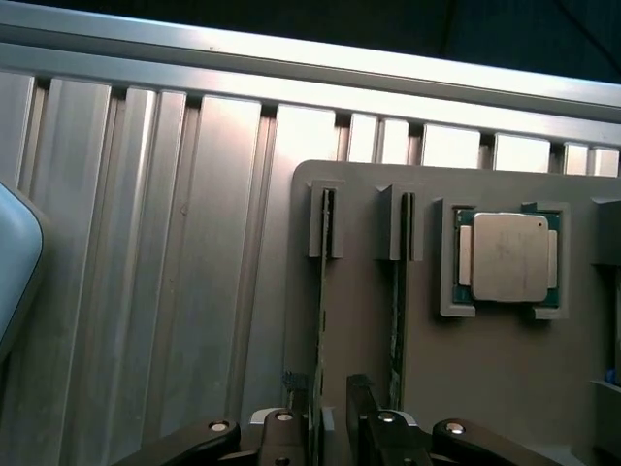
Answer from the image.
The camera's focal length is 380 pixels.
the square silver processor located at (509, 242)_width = 38 millimeters.
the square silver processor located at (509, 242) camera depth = 183 millimeters.
